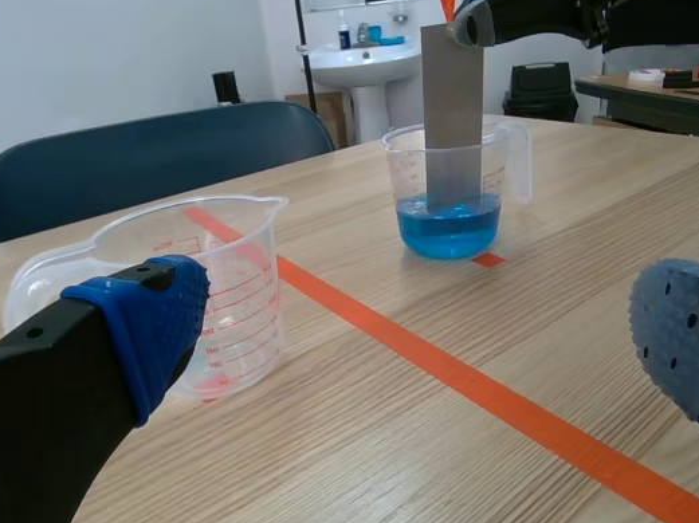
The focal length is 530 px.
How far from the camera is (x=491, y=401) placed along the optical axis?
0.249m

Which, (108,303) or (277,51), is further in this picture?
(277,51)

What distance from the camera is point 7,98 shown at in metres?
1.920

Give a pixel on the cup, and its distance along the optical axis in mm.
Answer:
(405, 164), 366 mm

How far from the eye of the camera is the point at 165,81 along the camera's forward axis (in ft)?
7.298

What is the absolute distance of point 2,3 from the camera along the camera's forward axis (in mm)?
1848

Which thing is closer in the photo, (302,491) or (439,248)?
(302,491)

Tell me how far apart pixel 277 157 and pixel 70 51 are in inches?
65.82

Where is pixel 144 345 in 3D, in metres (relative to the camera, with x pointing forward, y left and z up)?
(0.092, 0.036, -0.015)

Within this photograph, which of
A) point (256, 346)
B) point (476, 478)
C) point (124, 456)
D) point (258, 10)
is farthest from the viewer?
point (258, 10)

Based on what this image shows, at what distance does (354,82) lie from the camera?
235.2cm

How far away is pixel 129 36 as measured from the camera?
6.906 feet

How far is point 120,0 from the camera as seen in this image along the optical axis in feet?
6.731

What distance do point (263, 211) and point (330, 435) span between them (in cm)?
12.3

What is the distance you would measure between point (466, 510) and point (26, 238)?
53.0 centimetres

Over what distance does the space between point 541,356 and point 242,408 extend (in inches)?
6.29

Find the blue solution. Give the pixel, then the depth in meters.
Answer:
(446, 229), 0.379 meters

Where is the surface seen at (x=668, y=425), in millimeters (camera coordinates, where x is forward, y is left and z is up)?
(222, -141, -72)

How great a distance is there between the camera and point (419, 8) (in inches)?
101.76
